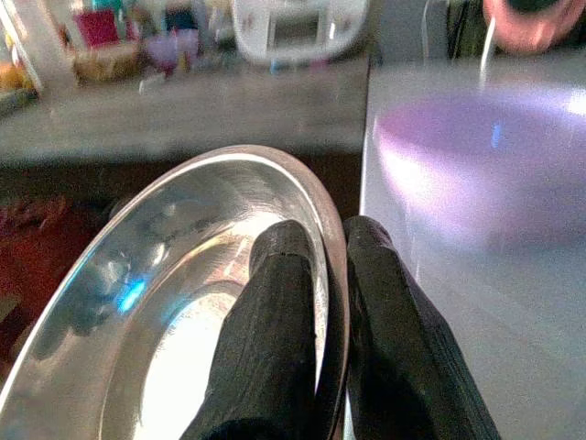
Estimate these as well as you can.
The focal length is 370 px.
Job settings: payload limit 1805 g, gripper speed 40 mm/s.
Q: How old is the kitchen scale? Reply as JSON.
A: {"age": null, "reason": "can't tell from the photo"}
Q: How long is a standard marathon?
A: About 42.2 km
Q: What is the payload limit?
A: 1805 g
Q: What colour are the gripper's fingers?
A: The gripper's fingers are black.
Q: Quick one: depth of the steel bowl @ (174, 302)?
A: 168 millimetres
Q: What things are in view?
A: Metal bowl, black gripper fingers, purple bowl, kitchen scale, tabletops, background clutter
